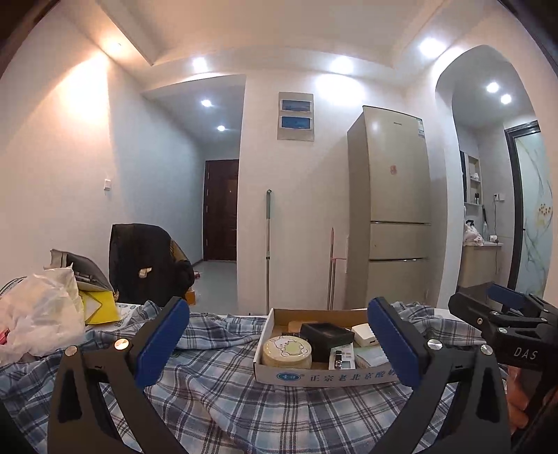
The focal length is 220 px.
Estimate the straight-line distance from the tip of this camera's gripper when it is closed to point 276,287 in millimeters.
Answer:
1690

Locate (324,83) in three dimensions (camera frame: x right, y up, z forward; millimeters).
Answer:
(441, 1465, 1661)

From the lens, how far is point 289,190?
1739mm

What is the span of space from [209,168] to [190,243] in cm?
166.7

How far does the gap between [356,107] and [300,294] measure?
1803 millimetres

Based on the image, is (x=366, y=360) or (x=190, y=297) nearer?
(x=366, y=360)

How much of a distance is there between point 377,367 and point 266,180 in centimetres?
165.4

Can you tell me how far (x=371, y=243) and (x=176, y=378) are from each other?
1.301 metres

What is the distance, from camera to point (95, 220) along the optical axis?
134.7cm

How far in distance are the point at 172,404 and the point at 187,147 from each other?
385.1 centimetres

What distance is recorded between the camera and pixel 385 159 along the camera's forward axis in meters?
1.232

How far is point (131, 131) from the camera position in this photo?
1690 mm

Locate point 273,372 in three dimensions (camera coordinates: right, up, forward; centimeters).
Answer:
(-0.6, -18.0, 24.1)

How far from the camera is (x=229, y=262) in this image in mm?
4323

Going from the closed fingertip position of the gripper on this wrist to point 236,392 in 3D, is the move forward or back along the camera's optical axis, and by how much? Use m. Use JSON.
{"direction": "forward", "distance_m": 0.097}

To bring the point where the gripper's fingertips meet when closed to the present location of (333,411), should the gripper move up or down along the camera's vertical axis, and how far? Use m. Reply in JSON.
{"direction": "down", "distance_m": 0.180}

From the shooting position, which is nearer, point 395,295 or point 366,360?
point 366,360

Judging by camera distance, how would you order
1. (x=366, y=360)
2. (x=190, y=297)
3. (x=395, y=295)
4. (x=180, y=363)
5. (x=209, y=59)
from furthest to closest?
(x=190, y=297), (x=209, y=59), (x=395, y=295), (x=366, y=360), (x=180, y=363)

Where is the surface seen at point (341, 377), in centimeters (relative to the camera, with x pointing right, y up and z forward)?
(8.3, -18.7, 23.1)

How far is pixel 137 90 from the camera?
1.573 metres

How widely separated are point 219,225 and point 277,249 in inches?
112.48

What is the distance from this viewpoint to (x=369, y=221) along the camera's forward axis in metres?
1.302

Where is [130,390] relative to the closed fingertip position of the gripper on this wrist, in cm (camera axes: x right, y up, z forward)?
(-4.6, -1.3, -9.0)

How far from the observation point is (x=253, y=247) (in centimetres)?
176.1

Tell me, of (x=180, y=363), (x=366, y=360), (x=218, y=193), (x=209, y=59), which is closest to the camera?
(x=180, y=363)

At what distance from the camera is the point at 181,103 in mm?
2197

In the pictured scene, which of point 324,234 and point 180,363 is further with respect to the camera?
point 324,234
